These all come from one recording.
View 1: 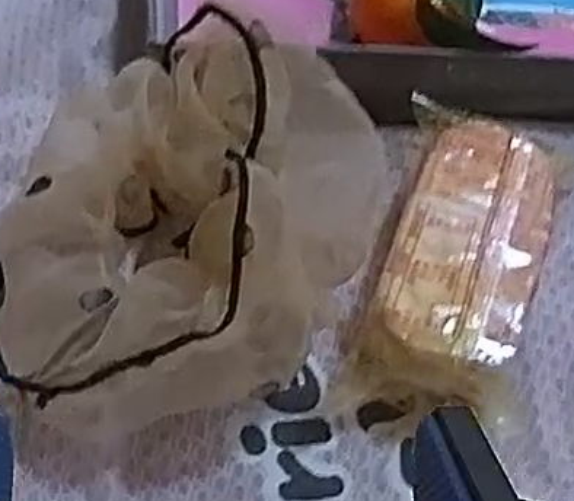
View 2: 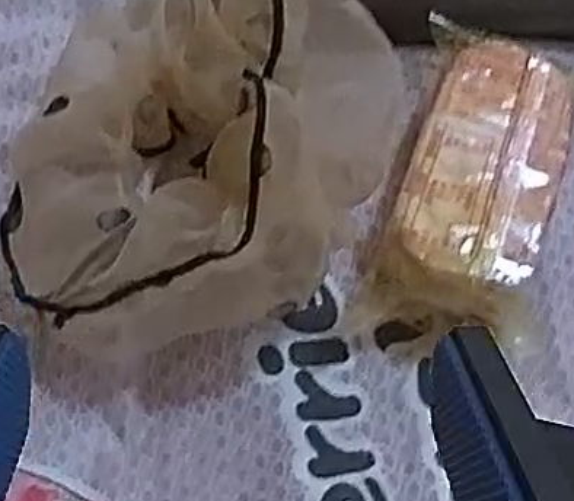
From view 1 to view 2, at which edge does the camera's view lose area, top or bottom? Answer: Top.
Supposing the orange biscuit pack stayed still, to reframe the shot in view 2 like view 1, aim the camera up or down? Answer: Up.
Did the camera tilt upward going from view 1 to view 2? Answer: No.
